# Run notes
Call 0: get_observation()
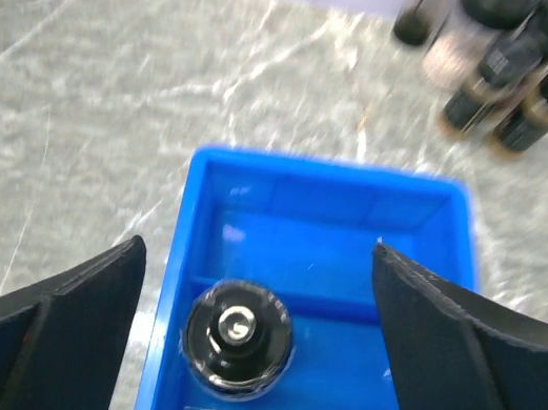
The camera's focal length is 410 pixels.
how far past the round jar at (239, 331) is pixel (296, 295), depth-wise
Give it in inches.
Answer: 3.1 in
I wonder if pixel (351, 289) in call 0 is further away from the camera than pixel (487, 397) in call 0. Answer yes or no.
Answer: yes
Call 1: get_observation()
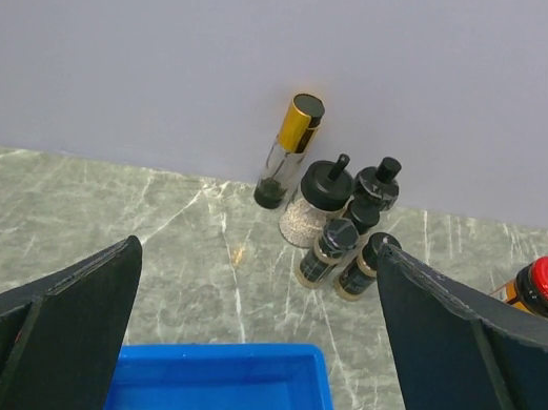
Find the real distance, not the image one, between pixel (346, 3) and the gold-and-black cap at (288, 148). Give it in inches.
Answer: 6.6 in
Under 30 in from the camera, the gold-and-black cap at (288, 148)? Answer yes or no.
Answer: yes
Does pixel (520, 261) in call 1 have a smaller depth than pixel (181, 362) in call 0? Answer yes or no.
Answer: no
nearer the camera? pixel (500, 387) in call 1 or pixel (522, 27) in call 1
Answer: pixel (500, 387) in call 1
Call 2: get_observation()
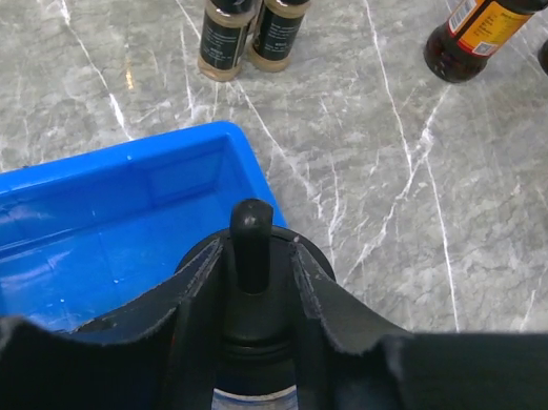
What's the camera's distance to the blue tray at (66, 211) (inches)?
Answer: 9.9 in
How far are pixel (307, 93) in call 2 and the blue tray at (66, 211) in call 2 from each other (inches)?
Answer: 9.2 in
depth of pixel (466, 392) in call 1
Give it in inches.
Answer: 3.2 in
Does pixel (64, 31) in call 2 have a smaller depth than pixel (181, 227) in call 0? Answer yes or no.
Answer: no
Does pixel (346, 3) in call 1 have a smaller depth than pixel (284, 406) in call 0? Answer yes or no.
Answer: no
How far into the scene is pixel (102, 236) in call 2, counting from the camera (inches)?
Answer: 11.3 in
